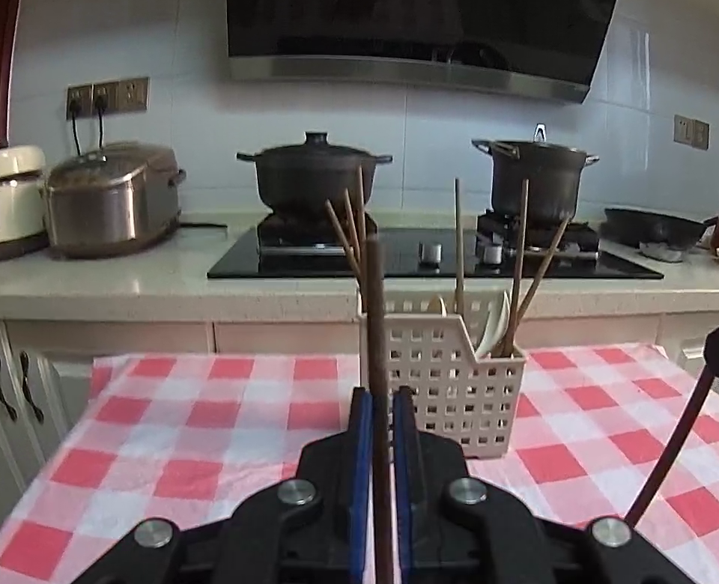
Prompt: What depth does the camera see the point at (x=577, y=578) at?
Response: 61 millimetres.

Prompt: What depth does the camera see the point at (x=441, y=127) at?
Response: 1142 millimetres.

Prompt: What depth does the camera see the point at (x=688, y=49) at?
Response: 1098 millimetres.

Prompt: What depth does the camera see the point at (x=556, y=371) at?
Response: 593 millimetres.

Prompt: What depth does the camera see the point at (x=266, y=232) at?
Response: 809 millimetres.

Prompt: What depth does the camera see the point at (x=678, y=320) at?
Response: 694 millimetres.

